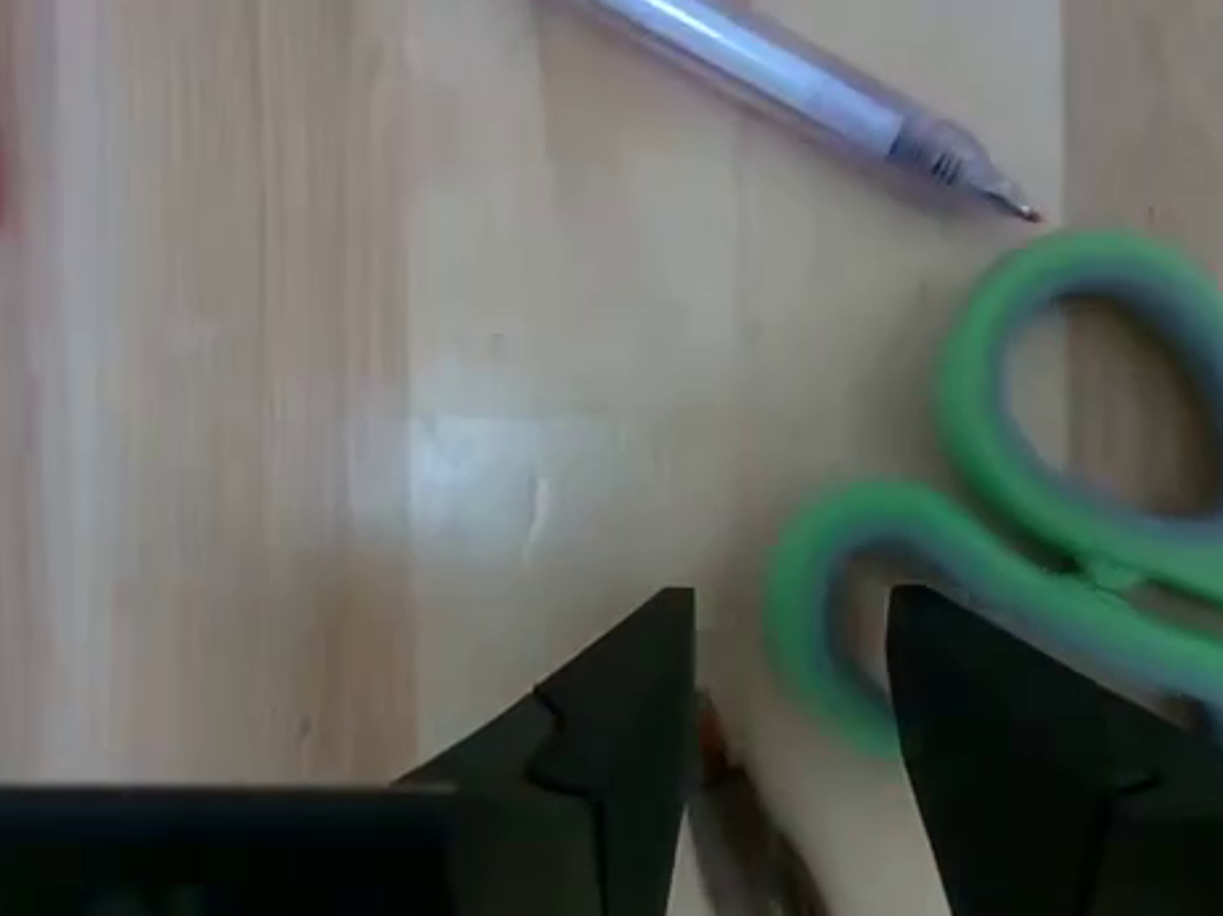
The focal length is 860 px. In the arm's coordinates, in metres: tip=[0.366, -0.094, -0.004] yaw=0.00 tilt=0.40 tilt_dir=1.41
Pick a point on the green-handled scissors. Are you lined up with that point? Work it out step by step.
Green-handled scissors: at (1113, 525)
Going straight down, the gripper lands at: (799, 628)
Offset right in the image ≈ 0.039 m
Offset up in the image ≈ 0.013 m
Image right, in the arm's axes = (cos(yaw), sin(yaw)) = (cos(0.00), sin(0.00)) = (1.000, 0.000)
Image up, in the arm's axes = (-sin(yaw), cos(yaw)) = (0.000, 1.000)
Move = offset right * image right + offset up * image up = 0.039 * (1.000, 0.000) + 0.013 * (0.000, 1.000) = (0.039, 0.013) m
Target = tip + move = (0.366, -0.094) + (0.039, 0.013) = (0.405, -0.081) m
Distance to move = sqrt(0.039^2 + 0.013^2) = 0.041 m
Lined up (within 0.02 m)? 0.041 >= 0.02, so no
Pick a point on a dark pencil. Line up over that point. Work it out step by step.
Dark pencil: at (742, 816)
Going straight down, the gripper lands at: (799, 628)
Offset right in the image ≈ -0.007 m
Offset up in the image ≈ -0.024 m
Image right, in the arm's axes = (cos(yaw), sin(yaw)) = (cos(0.00), sin(0.00)) = (1.000, 0.000)
Image up, in the arm's axes = (-sin(yaw), cos(yaw)) = (0.000, 1.000)
Move = offset right * image right + offset up * image up = -0.007 * (1.000, 0.000) + (-0.024) * (0.000, 1.000) = (-0.007, -0.024) m
Target = tip + move = (0.366, -0.094) + (-0.007, -0.024) = (0.359, -0.118) m
Distance to move = sqrt((-0.007)^2 + (-0.024)^2) = 0.025 m
Already lined up (within 0.02 m)? 0.025 >= 0.02, so no
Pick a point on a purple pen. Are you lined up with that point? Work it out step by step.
Purple pen: at (769, 72)
Going straight down, the gripper lands at: (799, 628)
Offset right in the image ≈ -0.004 m
Offset up in the image ≈ 0.070 m
Image right, in the arm's axes = (cos(yaw), sin(yaw)) = (cos(0.00), sin(0.00)) = (1.000, 0.000)
Image up, in the arm's axes = (-sin(yaw), cos(yaw)) = (0.000, 1.000)
Move = offset right * image right + offset up * image up = -0.004 * (1.000, 0.000) + 0.070 * (0.000, 1.000) = (-0.004, 0.070) m
Target = tip + move = (0.366, -0.094) + (-0.004, 0.070) = (0.362, -0.024) m
Distance to move = sqrt((-0.004)^2 + 0.070^2) = 0.070 m
Lined up (within 0.02 m)? 0.070 >= 0.02, so no
